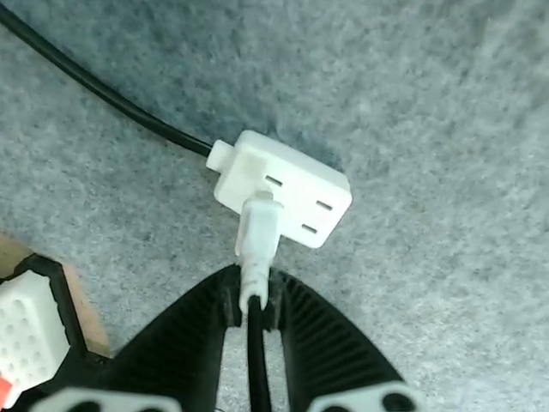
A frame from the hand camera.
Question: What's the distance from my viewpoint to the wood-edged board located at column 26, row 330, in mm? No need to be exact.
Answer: It's about 173 millimetres away.

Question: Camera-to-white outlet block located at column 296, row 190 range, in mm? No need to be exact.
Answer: About 138 millimetres.

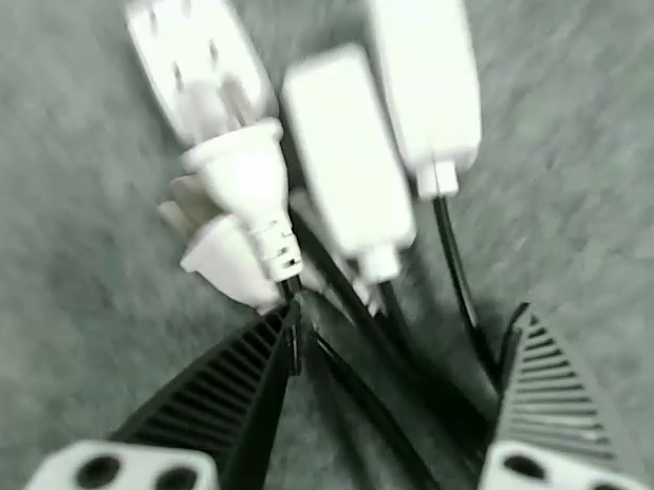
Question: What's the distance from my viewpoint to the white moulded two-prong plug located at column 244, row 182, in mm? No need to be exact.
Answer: It's about 120 millimetres away.

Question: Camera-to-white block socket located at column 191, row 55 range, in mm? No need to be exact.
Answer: About 133 millimetres.

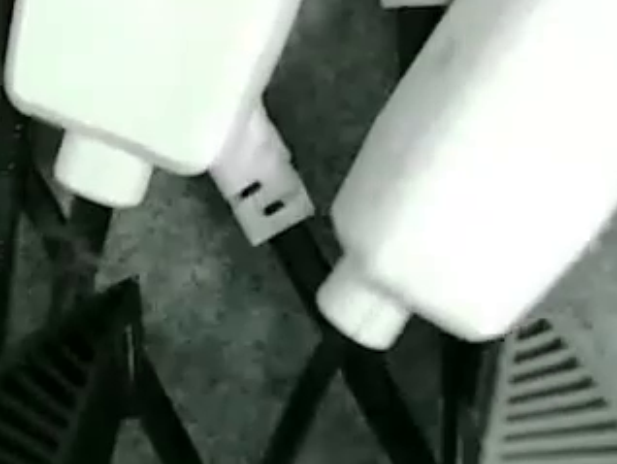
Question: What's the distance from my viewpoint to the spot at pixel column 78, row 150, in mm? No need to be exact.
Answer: It's about 102 millimetres away.

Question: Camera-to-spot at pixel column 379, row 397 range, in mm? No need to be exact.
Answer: About 122 millimetres.

